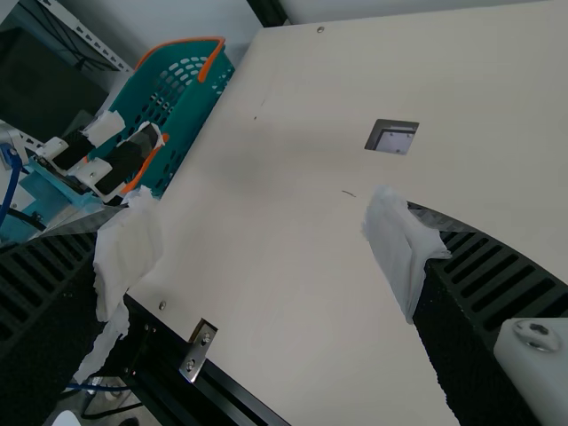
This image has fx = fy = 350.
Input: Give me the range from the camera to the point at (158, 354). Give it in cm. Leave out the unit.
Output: 52.8
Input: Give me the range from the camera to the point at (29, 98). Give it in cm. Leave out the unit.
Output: 102.0
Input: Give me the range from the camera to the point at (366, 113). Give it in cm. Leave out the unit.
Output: 50.8
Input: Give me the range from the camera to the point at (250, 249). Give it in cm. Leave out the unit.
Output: 51.5
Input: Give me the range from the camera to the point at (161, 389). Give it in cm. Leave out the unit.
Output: 49.8
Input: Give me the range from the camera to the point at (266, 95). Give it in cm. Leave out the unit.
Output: 63.9
